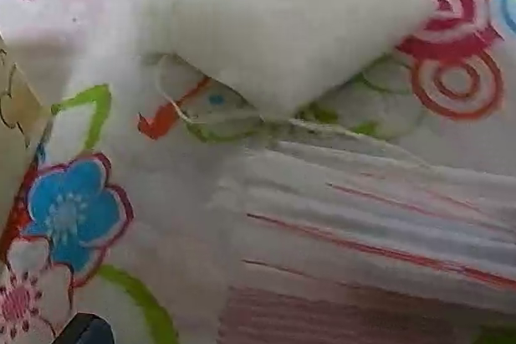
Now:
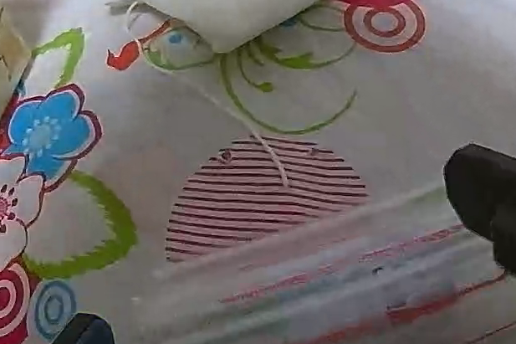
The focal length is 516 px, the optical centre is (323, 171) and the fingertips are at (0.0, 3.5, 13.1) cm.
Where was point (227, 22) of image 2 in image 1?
[277, 81]
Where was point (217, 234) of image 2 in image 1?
out of view
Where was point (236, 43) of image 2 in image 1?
[288, 109]
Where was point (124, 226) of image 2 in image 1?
[164, 334]
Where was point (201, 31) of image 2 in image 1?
[245, 92]
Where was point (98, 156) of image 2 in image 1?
[131, 245]
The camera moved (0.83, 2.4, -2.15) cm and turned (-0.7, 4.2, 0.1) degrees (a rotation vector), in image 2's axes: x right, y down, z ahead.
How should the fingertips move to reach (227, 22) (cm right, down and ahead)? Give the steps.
Same point in image 1: (277, 81)
Lens distortion: too large to triangulate
Estimated depth ≈ 16.0 cm
Right of the camera ≈ -3.1 cm
Down from the camera ≈ -4.8 cm
Offset = (right, down, depth) - fingertips = (-3.1, -4.8, 16.0) - (0.0, 3.5, 13.1) = (-3.1, -8.3, 2.9) cm
Between the fingers? no
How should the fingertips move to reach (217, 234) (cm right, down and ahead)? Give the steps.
Same point in image 1: out of view, so can't triangulate
Estimated depth ≈ 13.7 cm
Right of the camera = (x - centre x) · depth / focal length = (217 - 323) · 13.7 / 516 = -2.8 cm
Down from the camera = (y - centre y) · depth / focal length = (234 - 171) · 13.7 / 516 = 1.7 cm
Offset = (right, down, depth) - fingertips = (-2.8, 1.7, 13.7) - (0.0, 3.5, 13.1) = (-2.8, -1.8, 0.6) cm
Between the fingers? maybe
